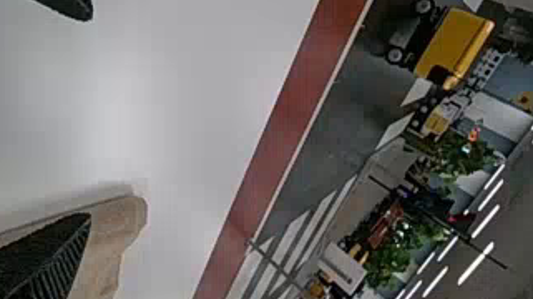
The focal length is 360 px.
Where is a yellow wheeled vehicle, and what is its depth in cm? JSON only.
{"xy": [435, 42], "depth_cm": 347.2}
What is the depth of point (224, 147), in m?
0.516
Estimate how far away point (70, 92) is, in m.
0.280
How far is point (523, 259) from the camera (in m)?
5.365
